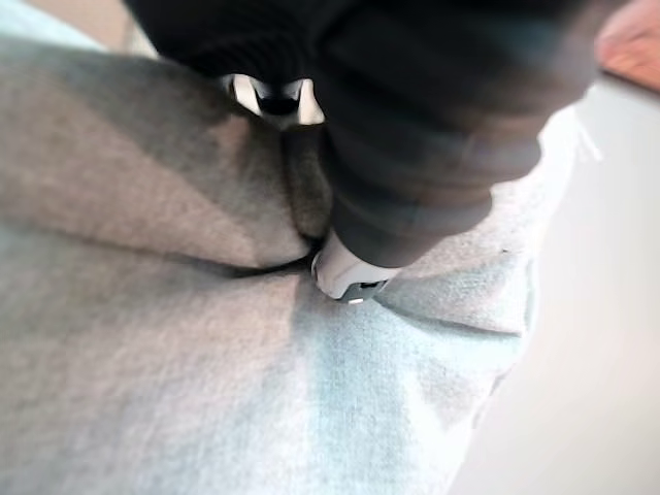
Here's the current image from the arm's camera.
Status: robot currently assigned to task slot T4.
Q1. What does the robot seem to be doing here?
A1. The gripper seems to be pressing into or pinching a piece of soft, greyish fabric.

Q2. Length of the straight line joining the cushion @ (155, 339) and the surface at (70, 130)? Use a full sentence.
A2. The real-world distance between the cushion @ (155, 339) and the surface at (70, 130) is approximately 5.6 cm.

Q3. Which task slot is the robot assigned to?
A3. Task slot T4.

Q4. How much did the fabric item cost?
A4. I can't tell its price from the photo.

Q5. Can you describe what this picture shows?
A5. A close-up shows a dark gripper with pale tips pressed against a soft, light grey fabric item that creases around the contact point, with a pale surface at the right.

